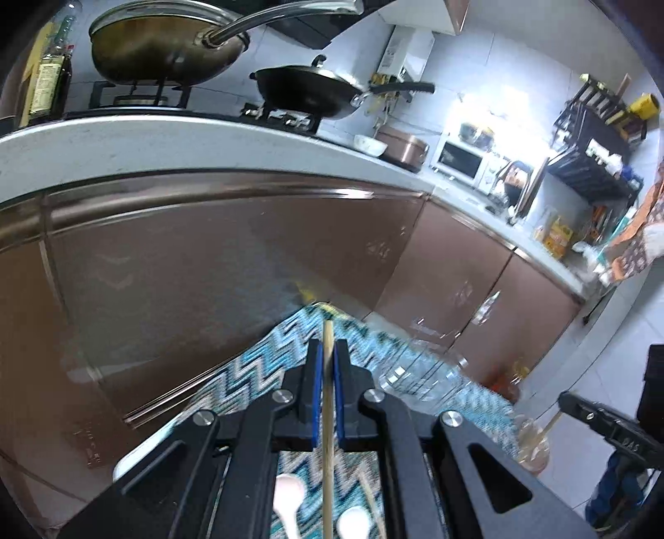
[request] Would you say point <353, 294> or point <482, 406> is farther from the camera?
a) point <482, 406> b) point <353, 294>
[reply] b
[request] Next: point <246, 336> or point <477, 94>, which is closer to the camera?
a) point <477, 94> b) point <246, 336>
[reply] b
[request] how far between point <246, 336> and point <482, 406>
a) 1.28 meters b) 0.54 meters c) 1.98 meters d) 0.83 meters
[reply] b
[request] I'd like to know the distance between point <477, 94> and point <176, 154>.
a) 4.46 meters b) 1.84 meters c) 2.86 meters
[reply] b
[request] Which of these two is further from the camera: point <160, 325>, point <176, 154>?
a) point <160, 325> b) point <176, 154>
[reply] a
